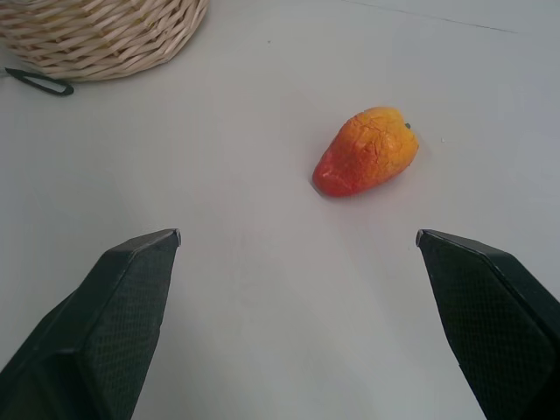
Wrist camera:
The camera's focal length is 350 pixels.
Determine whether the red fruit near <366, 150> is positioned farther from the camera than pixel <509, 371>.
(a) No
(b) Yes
(b)
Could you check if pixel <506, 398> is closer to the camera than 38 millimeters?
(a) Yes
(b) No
(b)
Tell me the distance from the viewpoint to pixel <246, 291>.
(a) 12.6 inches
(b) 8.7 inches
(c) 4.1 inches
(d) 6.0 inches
(b)
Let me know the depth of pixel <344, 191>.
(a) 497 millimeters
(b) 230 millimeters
(b)
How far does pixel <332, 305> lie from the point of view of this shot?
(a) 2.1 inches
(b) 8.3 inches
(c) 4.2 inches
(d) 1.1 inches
(b)
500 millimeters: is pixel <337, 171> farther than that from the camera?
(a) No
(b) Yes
(a)
